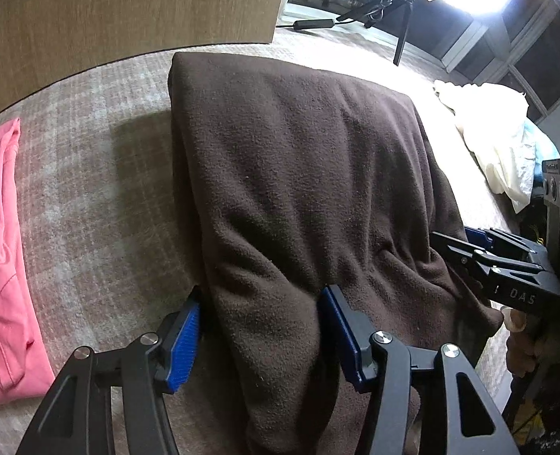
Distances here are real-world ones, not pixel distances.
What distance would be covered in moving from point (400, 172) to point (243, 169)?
9.7 centimetres

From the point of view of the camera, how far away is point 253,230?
0.317 feet

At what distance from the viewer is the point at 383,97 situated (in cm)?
14.8

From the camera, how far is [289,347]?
8.8cm

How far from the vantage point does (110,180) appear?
13.3 cm

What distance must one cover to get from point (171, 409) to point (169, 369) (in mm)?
68

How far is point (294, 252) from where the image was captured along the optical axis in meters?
0.103

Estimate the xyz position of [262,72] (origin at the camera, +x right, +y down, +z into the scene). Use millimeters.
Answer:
(-9, -84, 113)

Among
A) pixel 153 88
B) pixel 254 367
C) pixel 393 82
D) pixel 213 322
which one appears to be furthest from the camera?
pixel 393 82

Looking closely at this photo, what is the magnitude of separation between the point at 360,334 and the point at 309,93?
12.0cm

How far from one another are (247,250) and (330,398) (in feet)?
0.244

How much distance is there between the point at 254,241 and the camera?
9.7 cm

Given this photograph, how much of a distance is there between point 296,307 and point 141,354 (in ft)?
0.201

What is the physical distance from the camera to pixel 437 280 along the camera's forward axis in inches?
5.20

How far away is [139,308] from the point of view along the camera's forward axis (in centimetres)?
11.4

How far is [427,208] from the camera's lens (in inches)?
5.85

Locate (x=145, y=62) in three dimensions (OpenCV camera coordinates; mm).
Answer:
(-135, -168, 179)

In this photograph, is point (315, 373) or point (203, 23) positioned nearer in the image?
point (315, 373)

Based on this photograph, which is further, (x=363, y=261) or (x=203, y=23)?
(x=203, y=23)

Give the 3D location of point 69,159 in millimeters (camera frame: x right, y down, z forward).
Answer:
(-156, -51, 126)

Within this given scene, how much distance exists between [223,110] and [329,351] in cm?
11.7

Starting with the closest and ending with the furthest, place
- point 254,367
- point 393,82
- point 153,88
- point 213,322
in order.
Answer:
point 254,367, point 213,322, point 153,88, point 393,82
